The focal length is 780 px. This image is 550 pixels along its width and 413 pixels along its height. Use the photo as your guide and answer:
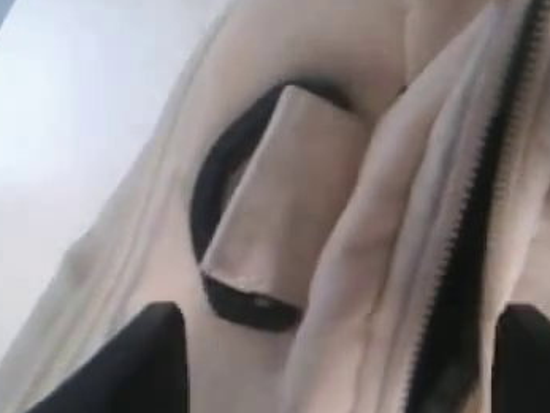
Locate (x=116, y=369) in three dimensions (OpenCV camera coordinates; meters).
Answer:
(-0.019, 0.019, 0.096)

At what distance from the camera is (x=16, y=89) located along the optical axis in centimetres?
55.7

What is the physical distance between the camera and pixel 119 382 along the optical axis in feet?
0.305

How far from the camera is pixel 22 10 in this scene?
55.6 centimetres

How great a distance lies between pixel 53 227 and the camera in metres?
0.512

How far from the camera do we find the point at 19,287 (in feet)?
1.761

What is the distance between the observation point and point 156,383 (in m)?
0.101

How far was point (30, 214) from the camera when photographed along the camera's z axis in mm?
532

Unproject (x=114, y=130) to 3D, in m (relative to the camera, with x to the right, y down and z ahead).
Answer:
(-0.094, -0.045, 0.466)

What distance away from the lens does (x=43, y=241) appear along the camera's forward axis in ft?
1.703

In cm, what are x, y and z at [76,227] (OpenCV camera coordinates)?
(-12.1, 1.2, 49.3)

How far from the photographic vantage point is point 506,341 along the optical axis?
0.354ft
